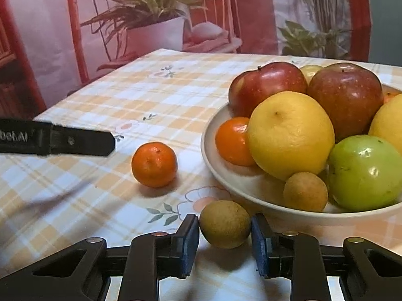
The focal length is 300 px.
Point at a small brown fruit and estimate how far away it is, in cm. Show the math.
Location: (225, 224)
Endpoints: (225, 199), (225, 248)
Apparent size = 248 - 199 = 49 px
True size ~ 2.3 cm
Depth = focal length * true size / apparent size = 300 * 2.3 / 49 = 14.1 cm
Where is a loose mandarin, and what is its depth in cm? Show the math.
Location: (154, 164)
Endpoints: (152, 141), (155, 188)
Apparent size = sqrt((155 - 152)**2 + (188 - 141)**2) = 47 px
True size ~ 3.6 cm
Depth = focal length * true size / apparent size = 300 * 3.6 / 47 = 23.0 cm
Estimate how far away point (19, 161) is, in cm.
31.9
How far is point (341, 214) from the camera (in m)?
0.14
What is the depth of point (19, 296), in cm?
5.2
